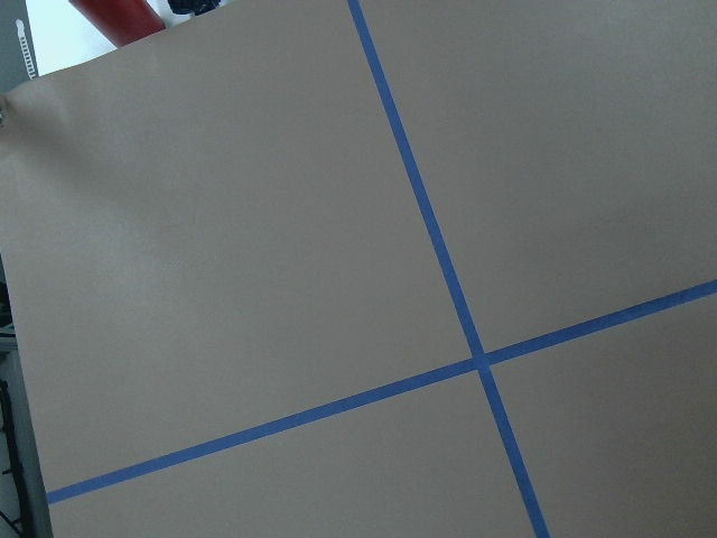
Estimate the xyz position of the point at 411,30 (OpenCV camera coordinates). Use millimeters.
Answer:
(49, -222, 480)

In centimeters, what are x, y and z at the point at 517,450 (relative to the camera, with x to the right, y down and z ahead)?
(12.4, 13.9, 40.8)

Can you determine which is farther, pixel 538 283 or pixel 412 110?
pixel 412 110

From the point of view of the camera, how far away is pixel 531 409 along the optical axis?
41.1 centimetres

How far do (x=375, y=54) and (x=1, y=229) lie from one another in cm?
40.2

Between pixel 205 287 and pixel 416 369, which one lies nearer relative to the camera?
pixel 416 369

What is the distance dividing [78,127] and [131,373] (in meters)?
0.25

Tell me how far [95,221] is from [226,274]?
14.4cm

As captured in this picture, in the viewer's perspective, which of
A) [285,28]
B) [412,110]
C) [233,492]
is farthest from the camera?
[285,28]

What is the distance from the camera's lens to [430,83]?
1.540ft

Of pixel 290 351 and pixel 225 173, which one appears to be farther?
pixel 225 173

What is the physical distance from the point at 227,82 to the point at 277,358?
0.876 ft

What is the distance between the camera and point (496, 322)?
42.7cm

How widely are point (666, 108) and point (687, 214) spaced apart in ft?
0.30

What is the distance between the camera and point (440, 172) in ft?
1.49

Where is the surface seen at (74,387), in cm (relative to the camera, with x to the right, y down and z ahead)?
(-25.8, 10.5, 47.3)

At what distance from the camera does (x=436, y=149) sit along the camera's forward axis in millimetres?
458

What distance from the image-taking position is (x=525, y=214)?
0.44m

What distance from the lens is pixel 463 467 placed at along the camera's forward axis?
412 mm

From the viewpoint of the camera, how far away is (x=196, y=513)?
438 millimetres

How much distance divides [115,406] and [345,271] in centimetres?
23.8

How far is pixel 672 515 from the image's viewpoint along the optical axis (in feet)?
1.26

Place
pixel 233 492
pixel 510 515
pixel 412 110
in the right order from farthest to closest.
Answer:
pixel 412 110, pixel 233 492, pixel 510 515
